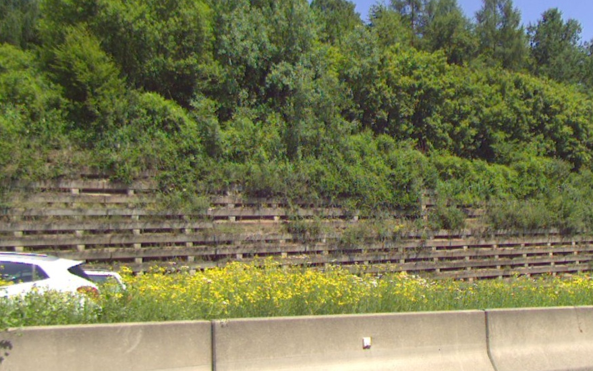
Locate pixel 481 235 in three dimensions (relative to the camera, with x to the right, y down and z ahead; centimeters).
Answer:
(1100, 286, 3924)

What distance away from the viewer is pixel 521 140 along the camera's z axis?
49.1 m

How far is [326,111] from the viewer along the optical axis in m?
36.2

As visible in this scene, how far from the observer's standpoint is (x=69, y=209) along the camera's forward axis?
1102 inches

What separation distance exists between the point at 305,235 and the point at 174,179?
718cm

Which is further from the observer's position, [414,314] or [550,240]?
[550,240]

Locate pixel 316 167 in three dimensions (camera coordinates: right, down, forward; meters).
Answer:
(1.04, -0.89, 34.53)

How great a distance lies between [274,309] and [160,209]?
77.0 ft

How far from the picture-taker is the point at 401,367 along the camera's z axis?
23.0 feet

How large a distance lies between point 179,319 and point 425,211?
32.9 m

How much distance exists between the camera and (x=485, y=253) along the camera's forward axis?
1540 inches

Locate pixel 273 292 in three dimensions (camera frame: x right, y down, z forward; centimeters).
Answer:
(-24, 107, 683)

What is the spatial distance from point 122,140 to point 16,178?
15.6ft

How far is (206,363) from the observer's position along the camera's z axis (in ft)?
20.0

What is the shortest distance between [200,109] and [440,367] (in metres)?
27.0

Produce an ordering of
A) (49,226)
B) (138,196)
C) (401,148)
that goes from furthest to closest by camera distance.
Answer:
(401,148), (138,196), (49,226)

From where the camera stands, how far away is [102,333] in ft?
18.5

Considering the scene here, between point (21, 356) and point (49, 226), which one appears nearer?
point (21, 356)

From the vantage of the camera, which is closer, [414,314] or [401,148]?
[414,314]

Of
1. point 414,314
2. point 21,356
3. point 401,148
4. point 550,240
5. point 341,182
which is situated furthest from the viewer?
point 550,240

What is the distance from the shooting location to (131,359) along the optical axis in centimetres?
570

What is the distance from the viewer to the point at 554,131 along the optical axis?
165ft

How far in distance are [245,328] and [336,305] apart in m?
1.59
